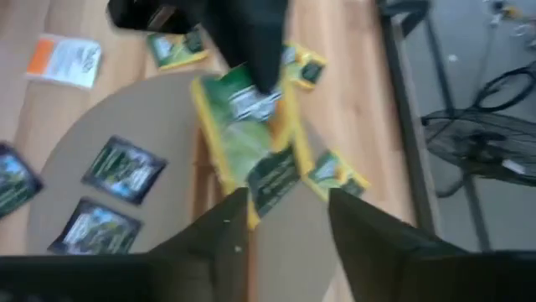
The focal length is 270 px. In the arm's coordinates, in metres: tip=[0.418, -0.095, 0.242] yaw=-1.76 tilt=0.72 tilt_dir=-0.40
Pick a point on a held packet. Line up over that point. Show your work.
Held packet: at (247, 143)
Spot straight below the gripper: (275, 209)
Error right in the picture ≈ -0.018 m
Error up in the picture ≈ 0.028 m
Picture right, in the arm's axes = (cos(yaw), sin(yaw)) = (cos(-1.76), sin(-1.76)) = (-0.188, -0.982)
Picture up, in the arm's axes = (-sin(yaw), cos(yaw)) = (0.982, -0.188)
Move = error right × picture right + error up × picture up = -0.018 × (-0.188, -0.982) + 0.028 × (0.982, -0.188) = (0.031, 0.012) m
Goal = tip + move = (0.418, -0.095) + (0.031, 0.012) = (0.449, -0.083) m
Distance to move = √(0.031² + 0.012²) = 0.033 m
Already lined up (within 0.02 m)? 0.033 ≥ 0.02, so no
